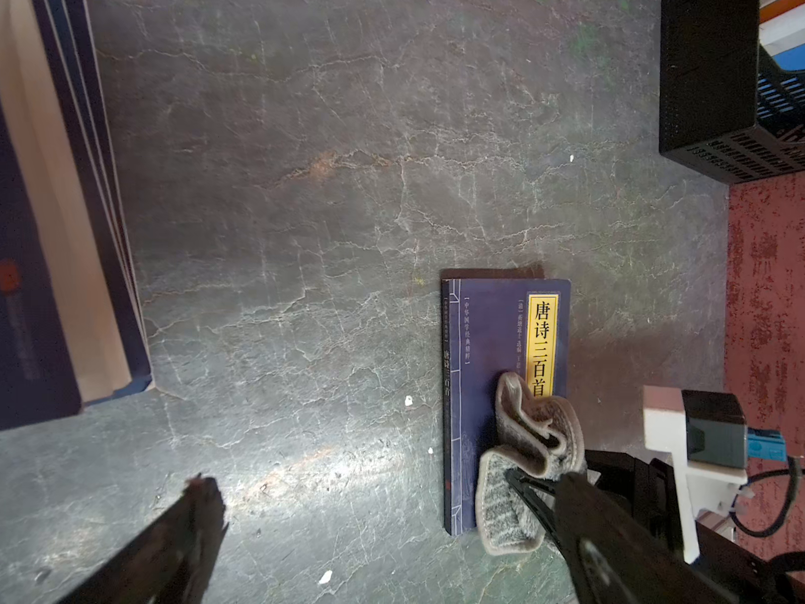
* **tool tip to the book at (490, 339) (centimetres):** 19.9
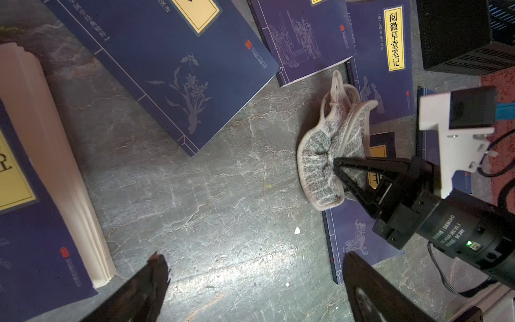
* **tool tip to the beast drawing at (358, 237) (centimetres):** 24.2
